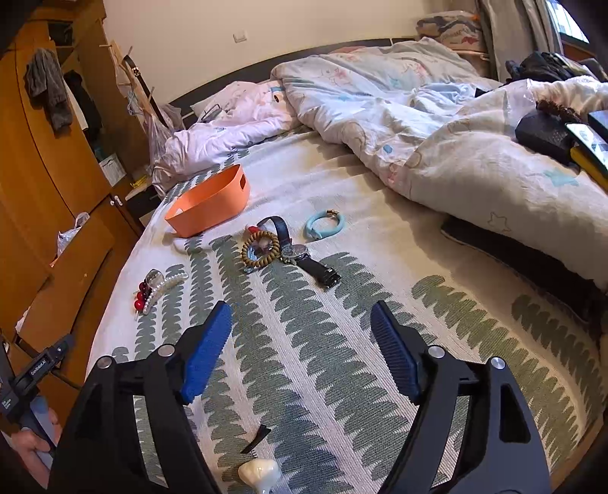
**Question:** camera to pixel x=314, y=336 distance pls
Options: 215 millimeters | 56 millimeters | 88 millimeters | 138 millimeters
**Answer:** 215 millimeters

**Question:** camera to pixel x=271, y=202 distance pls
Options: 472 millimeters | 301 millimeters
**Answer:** 472 millimeters

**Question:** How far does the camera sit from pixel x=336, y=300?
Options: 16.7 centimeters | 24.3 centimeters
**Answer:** 24.3 centimeters

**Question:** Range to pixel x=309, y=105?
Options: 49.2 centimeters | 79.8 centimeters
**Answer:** 79.8 centimeters

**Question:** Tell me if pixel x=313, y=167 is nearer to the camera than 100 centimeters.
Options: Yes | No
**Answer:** Yes

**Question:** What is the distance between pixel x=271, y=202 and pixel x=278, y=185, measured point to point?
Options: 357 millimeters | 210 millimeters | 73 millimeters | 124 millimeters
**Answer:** 73 millimeters

